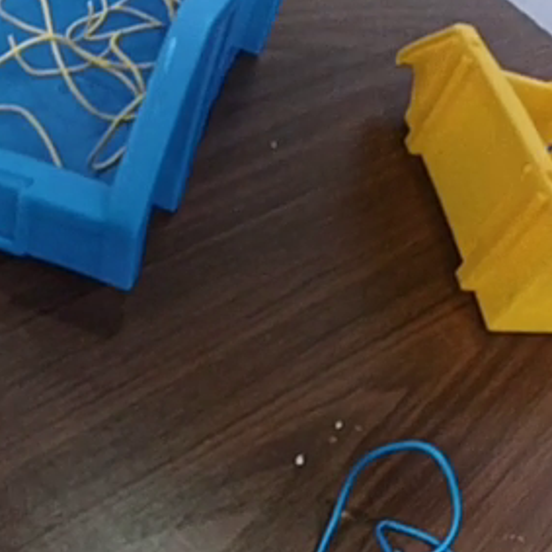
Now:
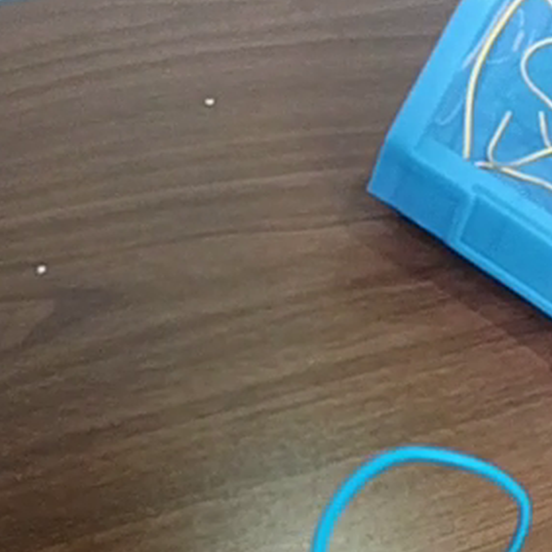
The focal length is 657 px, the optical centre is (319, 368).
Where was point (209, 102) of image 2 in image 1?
out of view
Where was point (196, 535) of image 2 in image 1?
out of view
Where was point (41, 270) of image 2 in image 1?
out of view
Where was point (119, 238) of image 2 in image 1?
out of view
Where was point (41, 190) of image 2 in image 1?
out of view
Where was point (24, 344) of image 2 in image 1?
out of view
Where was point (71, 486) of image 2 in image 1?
out of view
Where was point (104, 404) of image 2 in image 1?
out of view
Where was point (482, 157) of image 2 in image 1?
out of view
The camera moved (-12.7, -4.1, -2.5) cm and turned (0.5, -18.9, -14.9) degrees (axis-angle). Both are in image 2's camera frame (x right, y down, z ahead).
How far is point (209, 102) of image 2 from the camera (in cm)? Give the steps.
Same point in image 1: out of view, so can't triangulate
Estimated depth ~ 30.8 cm
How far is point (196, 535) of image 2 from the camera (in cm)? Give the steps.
Same point in image 1: out of view, so can't triangulate
Estimated depth ~ 22.1 cm
